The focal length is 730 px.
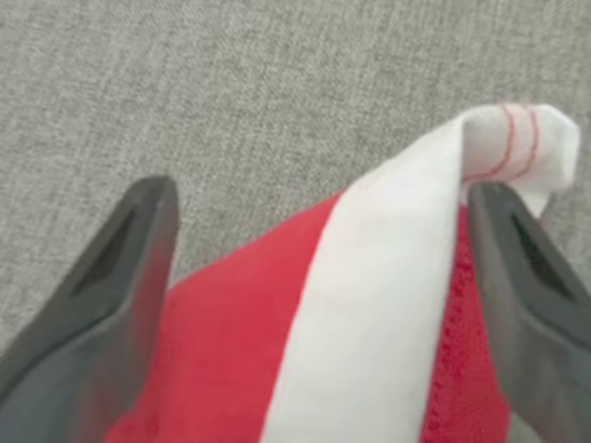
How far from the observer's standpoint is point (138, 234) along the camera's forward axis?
0.305ft

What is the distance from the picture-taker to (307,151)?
0.140 meters

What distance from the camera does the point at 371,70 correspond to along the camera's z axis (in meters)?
0.143

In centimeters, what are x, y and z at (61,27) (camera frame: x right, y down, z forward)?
(-5.2, -4.4, 16.0)

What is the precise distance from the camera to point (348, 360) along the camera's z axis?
3.83 inches

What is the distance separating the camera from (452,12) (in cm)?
14.4

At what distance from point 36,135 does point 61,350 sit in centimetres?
8.7

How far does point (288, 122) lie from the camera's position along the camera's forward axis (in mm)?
143

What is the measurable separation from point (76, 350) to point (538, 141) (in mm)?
78

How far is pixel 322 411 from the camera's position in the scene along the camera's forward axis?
98 millimetres

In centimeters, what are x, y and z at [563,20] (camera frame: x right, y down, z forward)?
(5.4, -4.0, 14.1)

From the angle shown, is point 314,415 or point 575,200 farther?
point 575,200

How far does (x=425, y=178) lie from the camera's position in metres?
0.106

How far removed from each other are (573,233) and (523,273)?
48 mm

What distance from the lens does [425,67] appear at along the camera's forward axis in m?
0.142

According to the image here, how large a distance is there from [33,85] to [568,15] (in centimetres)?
11.3

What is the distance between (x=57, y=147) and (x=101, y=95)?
14 millimetres

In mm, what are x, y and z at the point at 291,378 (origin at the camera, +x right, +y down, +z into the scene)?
(0, 21, 98)
